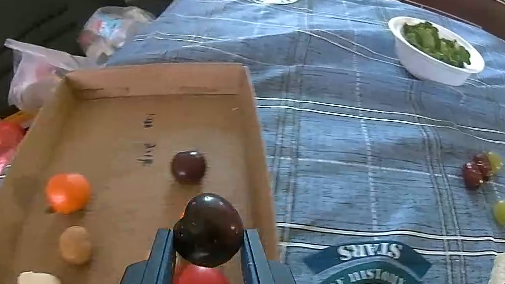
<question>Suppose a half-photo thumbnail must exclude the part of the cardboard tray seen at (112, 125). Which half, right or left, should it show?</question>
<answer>right</answer>
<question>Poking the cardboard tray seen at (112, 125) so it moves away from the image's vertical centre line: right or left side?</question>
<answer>right</answer>
